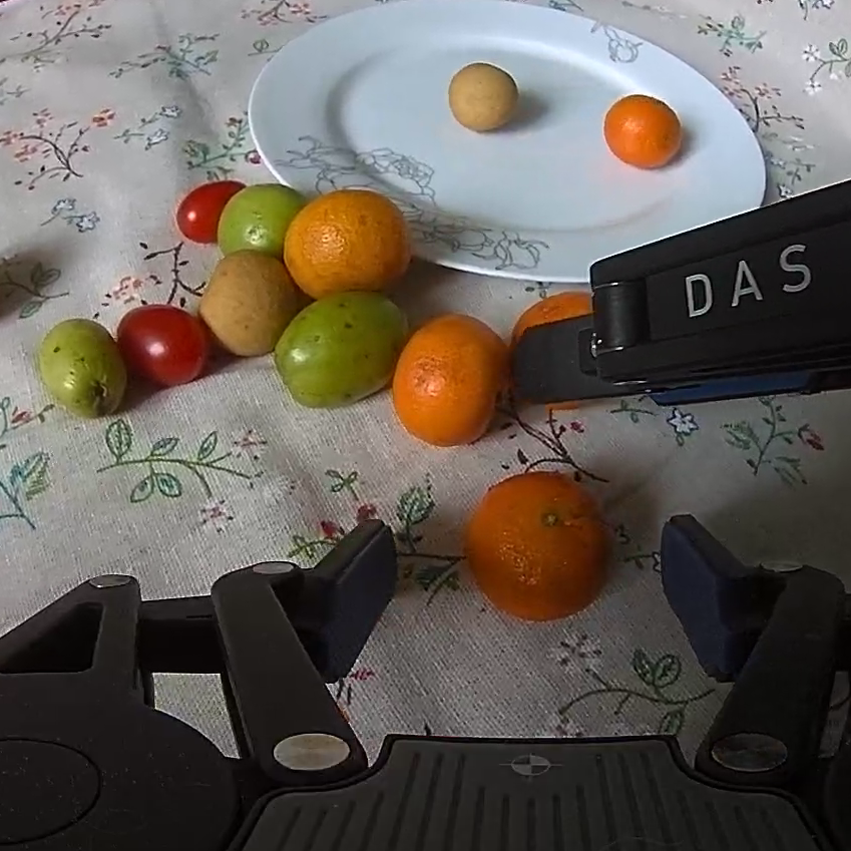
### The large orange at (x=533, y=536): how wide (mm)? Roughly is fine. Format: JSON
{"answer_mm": 29}

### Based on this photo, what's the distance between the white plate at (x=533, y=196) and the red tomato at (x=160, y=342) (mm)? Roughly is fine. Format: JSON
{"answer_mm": 140}

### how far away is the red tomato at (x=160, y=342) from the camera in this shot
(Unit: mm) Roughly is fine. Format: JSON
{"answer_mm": 180}

